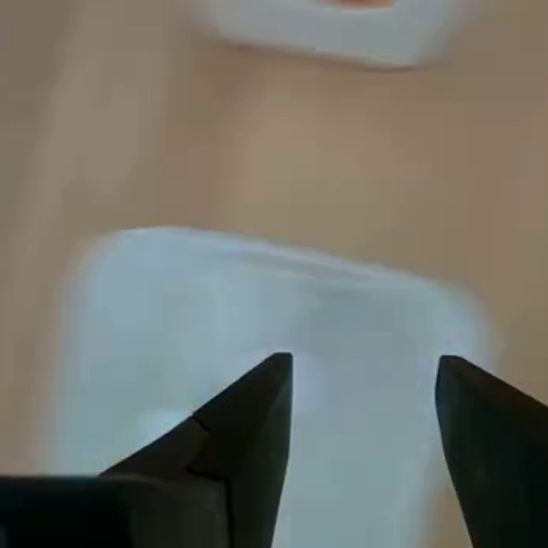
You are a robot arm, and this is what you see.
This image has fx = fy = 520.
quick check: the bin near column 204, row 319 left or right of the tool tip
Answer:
The bin near column 204, row 319? left.
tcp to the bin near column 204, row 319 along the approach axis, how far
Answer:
Approximately 132 mm.
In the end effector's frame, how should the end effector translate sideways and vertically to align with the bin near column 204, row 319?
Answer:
You'd move 66 mm left and 42 mm down.
